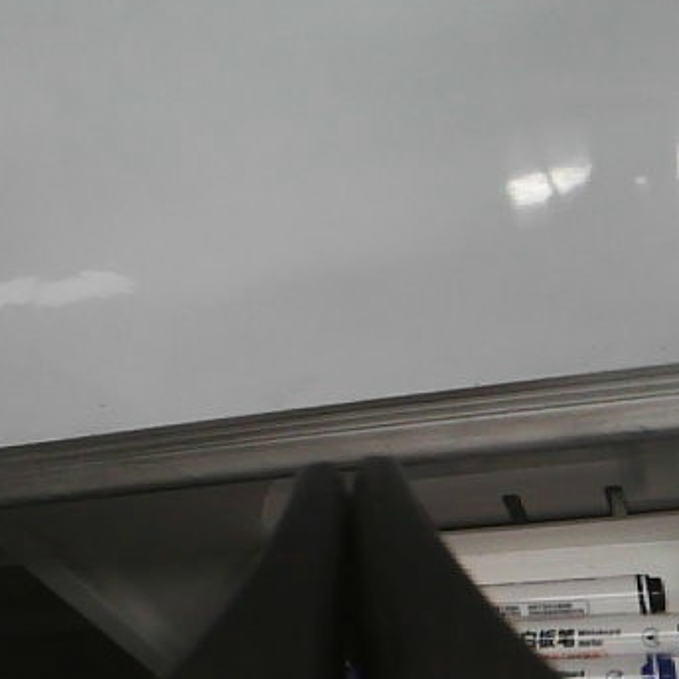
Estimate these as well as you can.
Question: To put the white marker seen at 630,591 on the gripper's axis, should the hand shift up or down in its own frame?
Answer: down

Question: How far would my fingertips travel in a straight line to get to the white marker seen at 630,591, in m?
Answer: 0.300 m

